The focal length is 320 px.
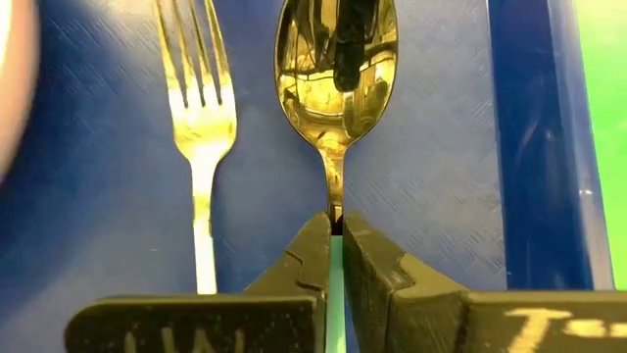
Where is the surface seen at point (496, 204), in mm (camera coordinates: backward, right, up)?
(-125, 73, -12)

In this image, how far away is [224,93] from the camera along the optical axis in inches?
5.37

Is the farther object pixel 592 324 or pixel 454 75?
pixel 454 75

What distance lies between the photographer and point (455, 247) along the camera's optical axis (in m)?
0.122

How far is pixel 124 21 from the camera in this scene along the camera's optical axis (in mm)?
149

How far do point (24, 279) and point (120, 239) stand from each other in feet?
0.147

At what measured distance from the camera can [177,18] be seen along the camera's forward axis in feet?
0.468

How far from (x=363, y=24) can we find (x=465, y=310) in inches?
3.63

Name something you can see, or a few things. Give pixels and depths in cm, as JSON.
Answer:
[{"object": "orange-handled fork", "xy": [201, 118], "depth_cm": 13.5}, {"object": "spoon", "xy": [336, 69], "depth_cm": 10.5}, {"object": "light blue handle", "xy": [336, 294], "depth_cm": 9.8}]

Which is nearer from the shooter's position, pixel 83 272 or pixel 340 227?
pixel 340 227

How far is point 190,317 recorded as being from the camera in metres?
0.034

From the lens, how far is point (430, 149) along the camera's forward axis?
12.8 cm

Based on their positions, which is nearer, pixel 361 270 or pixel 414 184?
pixel 361 270

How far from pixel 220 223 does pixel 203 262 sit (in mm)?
16

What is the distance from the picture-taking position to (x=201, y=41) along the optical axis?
141 mm

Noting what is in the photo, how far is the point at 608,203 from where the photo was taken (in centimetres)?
12.8

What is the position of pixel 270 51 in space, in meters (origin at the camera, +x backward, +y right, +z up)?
(-0.138, -0.018, 0.053)
